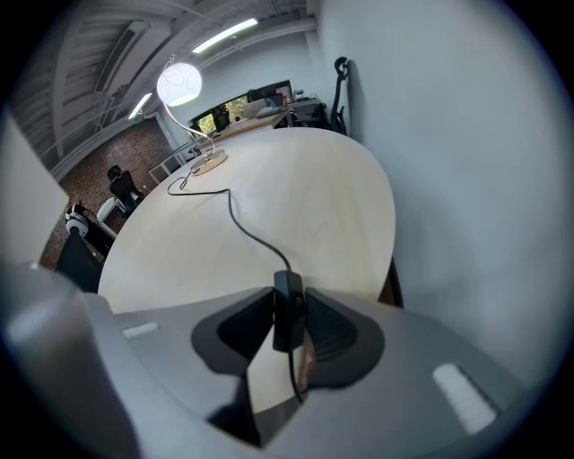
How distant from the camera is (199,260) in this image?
0.163 meters

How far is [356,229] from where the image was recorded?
0.141 m

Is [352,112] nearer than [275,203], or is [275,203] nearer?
[275,203]

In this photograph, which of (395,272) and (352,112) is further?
(352,112)

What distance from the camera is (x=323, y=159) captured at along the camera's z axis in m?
0.262

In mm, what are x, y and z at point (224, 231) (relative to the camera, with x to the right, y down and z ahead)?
(-93, 8, 187)

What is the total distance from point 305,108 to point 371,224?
3.350 m

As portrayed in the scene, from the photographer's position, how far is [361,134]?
0.955 m

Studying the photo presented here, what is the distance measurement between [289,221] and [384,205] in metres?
0.124

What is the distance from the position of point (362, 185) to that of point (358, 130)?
1284 mm

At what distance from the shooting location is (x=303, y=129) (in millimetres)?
472

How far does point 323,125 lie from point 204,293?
4.805ft

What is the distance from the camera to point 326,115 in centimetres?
110.5

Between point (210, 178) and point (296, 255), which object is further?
point (210, 178)

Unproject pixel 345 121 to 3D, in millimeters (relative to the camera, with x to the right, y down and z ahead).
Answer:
(700, -1282, 1344)

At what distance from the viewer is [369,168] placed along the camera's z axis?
20.8 centimetres

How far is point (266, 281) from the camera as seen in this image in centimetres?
12.6

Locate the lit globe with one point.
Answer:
[179, 82]
